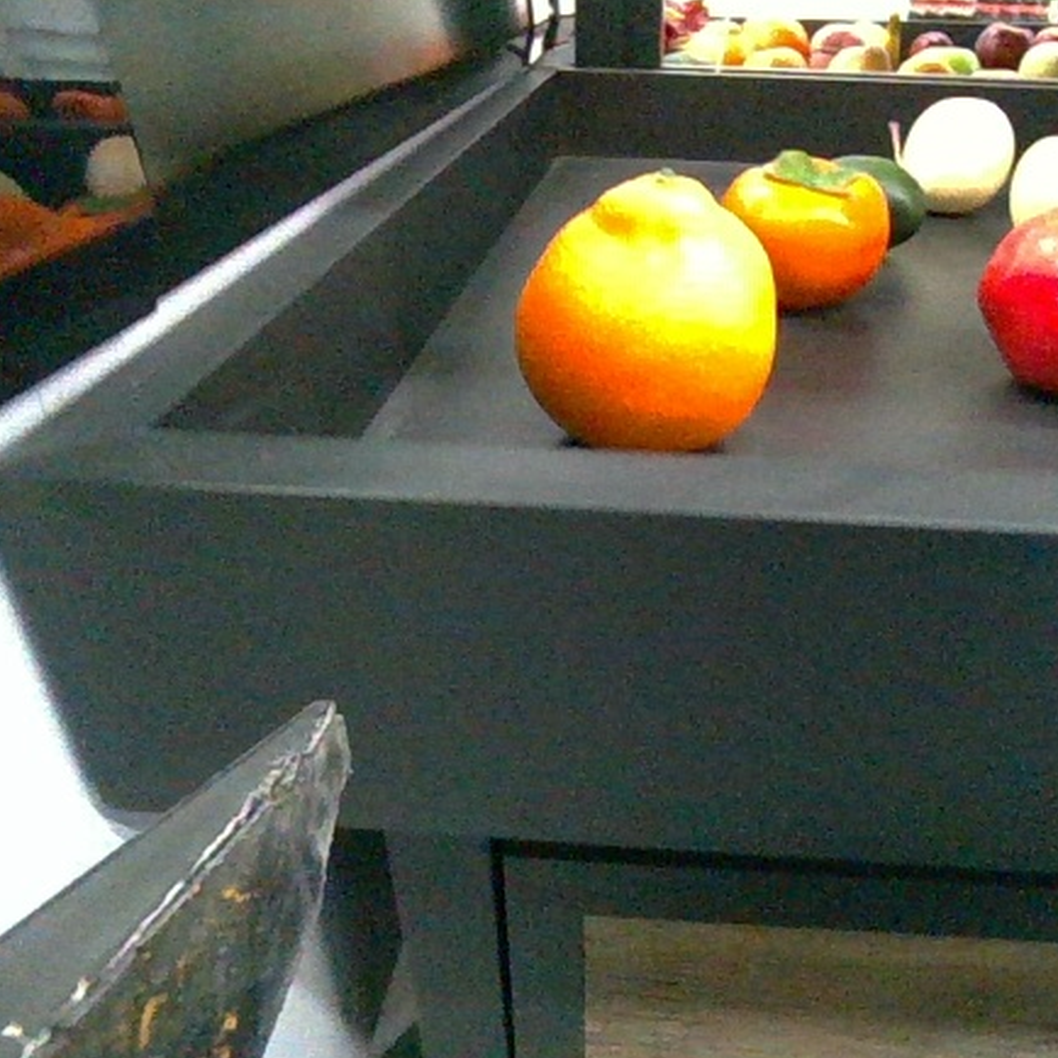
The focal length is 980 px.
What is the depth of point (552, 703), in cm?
19.3
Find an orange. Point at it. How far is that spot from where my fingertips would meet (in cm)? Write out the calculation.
Where the fingertips would meet: pixel (729, 743), depth ≈ 10.2 cm
Orange: pixel (647, 310), depth ≈ 28.5 cm
Ahead = object depth − fingertip depth = 28.5 − 10.2 = 18.3 cm
Right of the fingertips ≈ -0.8 cm
Down from the fingertips ≈ -8.8 cm
Distance = √(ahead² + right² + down²) = √(18.3² + (-0.8)² + (-8.8)²) = 20.3 cm
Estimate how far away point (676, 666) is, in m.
0.188
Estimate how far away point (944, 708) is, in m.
0.187
